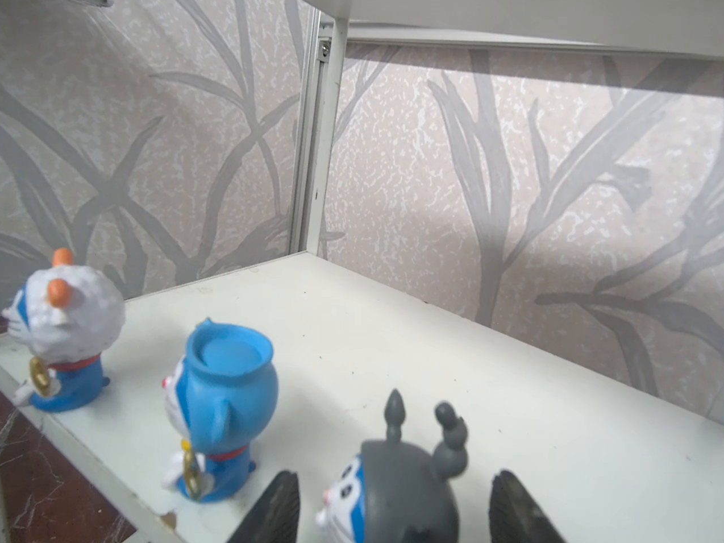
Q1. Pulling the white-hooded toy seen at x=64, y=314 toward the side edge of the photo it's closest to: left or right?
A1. Left

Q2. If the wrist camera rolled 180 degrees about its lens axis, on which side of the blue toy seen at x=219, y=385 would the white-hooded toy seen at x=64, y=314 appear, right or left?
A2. Right

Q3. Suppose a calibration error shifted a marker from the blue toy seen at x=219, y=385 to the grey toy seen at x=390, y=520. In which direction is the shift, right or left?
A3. Right

